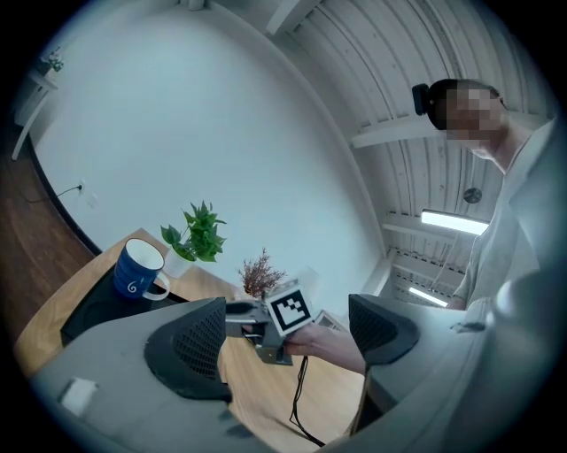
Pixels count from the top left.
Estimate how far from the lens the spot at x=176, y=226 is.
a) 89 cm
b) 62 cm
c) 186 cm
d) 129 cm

a

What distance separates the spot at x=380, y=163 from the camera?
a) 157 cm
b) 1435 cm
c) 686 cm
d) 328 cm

a

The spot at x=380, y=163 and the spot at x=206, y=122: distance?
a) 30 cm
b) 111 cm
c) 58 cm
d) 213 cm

d

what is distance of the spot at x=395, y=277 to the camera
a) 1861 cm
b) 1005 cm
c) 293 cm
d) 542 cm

c

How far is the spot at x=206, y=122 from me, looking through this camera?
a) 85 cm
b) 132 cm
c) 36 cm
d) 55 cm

a

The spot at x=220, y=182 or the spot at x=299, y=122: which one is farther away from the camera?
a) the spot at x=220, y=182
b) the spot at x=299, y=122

b

